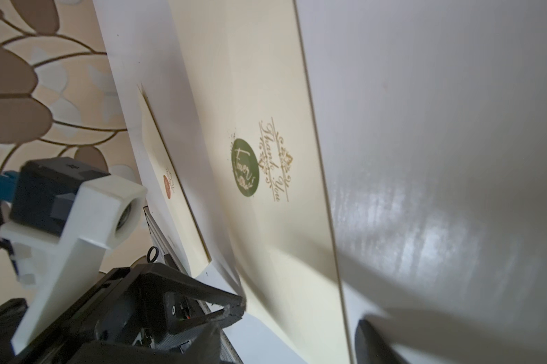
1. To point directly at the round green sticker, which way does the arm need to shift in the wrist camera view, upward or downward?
up
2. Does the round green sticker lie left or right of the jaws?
left
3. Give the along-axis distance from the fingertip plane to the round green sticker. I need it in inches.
2.6
